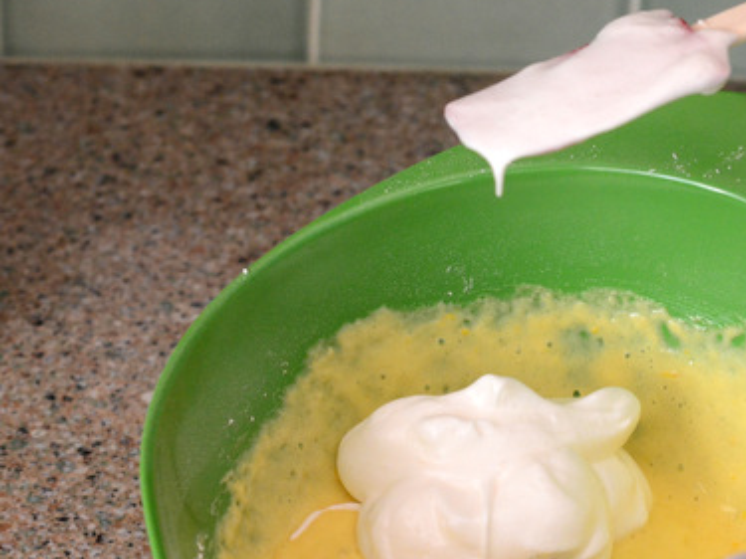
Seen from the camera, the whipped egg white @ (492, 482) lies at a depth of 80.8cm.
